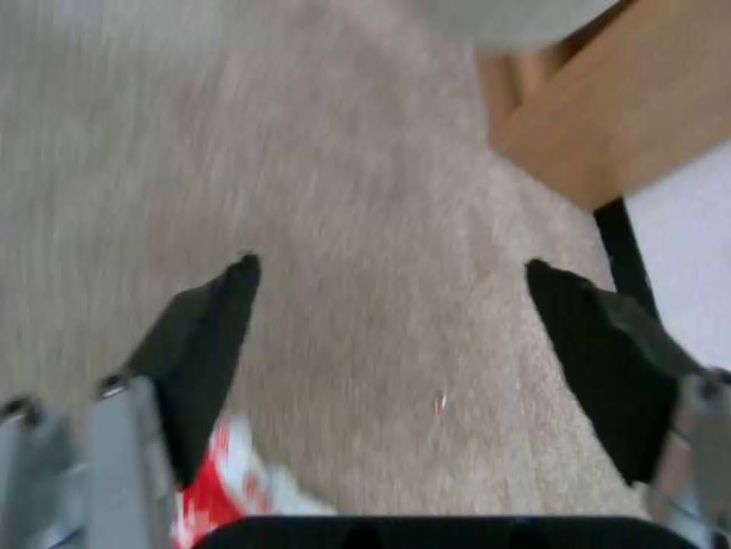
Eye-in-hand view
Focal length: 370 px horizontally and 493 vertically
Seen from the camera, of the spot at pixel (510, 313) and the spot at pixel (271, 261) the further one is the spot at pixel (510, 313).
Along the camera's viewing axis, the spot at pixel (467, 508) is 299 millimetres out.
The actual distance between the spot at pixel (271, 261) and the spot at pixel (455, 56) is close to 393 millimetres.
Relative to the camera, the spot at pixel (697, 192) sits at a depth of 581 millimetres.
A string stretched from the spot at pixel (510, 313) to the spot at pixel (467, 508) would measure 180 millimetres.
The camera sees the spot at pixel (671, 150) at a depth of 565 millimetres.
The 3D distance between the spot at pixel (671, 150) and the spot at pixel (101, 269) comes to 724 millimetres.
